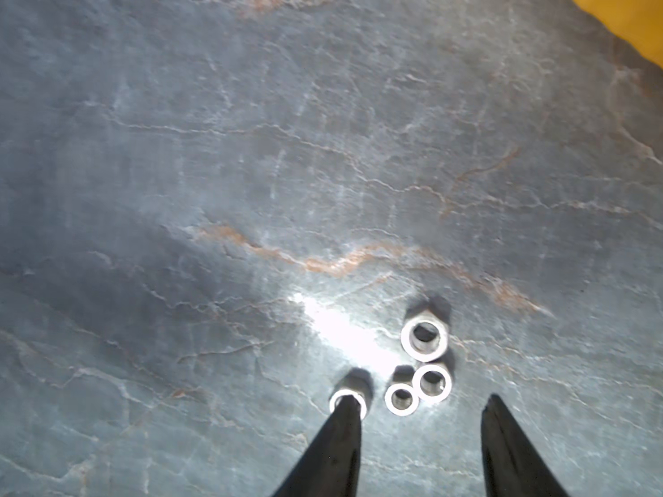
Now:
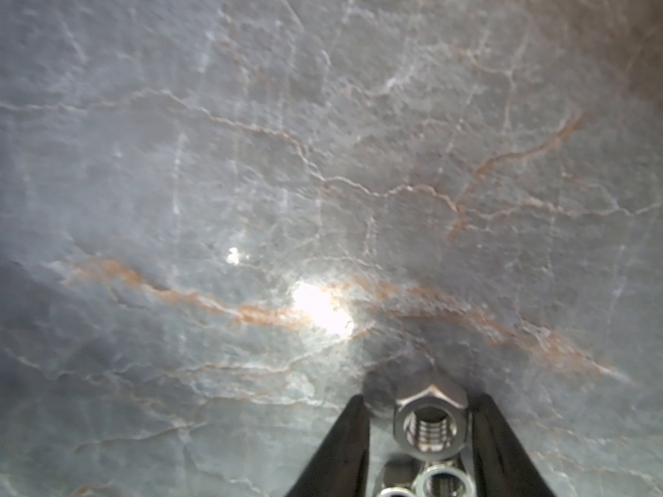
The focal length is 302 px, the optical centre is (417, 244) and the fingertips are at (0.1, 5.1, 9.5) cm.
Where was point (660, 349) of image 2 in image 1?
[570, 294]
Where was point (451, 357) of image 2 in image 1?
[439, 297]
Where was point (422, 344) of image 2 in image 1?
[421, 287]
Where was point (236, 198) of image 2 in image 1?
[311, 190]
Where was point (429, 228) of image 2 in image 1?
[428, 212]
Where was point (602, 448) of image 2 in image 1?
[537, 363]
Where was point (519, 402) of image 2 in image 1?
[483, 329]
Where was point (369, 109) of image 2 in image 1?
[395, 141]
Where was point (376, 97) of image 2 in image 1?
[400, 134]
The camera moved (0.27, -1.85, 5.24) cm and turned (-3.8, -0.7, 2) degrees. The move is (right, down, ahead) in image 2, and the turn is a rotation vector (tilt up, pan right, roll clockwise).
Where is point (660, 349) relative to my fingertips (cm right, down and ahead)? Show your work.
Same point in image 1: (570, 294)
Lens distortion: small
Without the rotation = (570, 294) rotated by (3.8, 0.7, -2) degrees = (575, 268)
Disparity in x = 575 - 660 = -85 px
Pixels from centre = 575 - 417 = 158 px
Depth = (focal length * move right - pixels from centre * move ahead) / disparity = (302 * 0.27 - 158 * 5.24) / (-85) = (81.54 - 827.92) / (-85) = -746.38 / (-85) = 8.8 cm
Right of the camera ≈ 7.1 cm
Down from the camera ≈ 2.9 cm
From the fingertips = (right, down, depth) - fingertips = (7.1, 2.9, 8.8) - (0.1, 5.1, 9.5) = (7.0, -2.2, -0.7) cm
Between the fingers? no
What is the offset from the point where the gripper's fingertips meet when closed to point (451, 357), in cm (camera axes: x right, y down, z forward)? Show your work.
Same point in image 1: (439, 297)
Lens distortion: small
Without the rotation = (439, 297) rotated by (3.8, 0.7, -2) degrees = (444, 276)
Disparity in y = 276 - 357 = -81 px
Pixels from centre = 276 - 244 = 32 px
Depth = (focal length * move down - pixels from centre * move ahead) / disparity = (302 * (-1.85) - 32 * 5.24) / (-81) = (-558.7 - 167.68) / (-81) = -726.38 / (-81) = 9.0 cm
Right of the camera ≈ 1.0 cm
Down from the camera ≈ 3.2 cm
From the fingertips = (right, down, depth) - fingertips = (1.0, 3.2, 9.0) - (0.1, 5.1, 9.5) = (0.9, -1.9, -0.5) cm
Between the fingers? no
